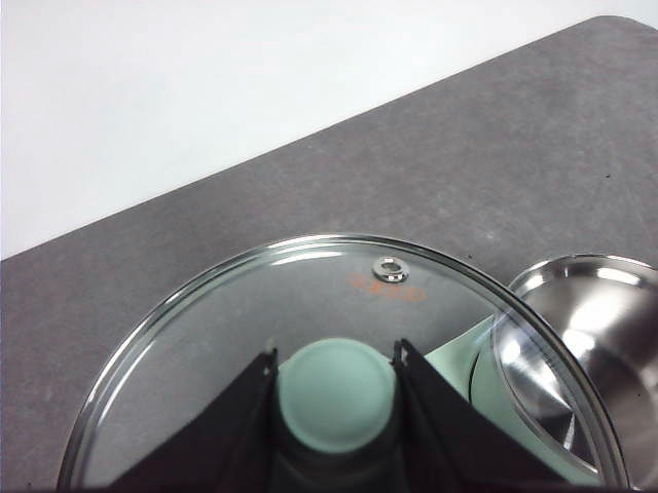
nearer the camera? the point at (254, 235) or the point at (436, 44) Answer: Closer: the point at (254, 235)
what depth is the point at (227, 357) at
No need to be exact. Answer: It's about 0.15 metres away.
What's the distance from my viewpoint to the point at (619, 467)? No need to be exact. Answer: I'd estimate 0.13 metres.
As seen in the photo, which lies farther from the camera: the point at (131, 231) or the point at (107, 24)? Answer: The point at (131, 231), I'd say.
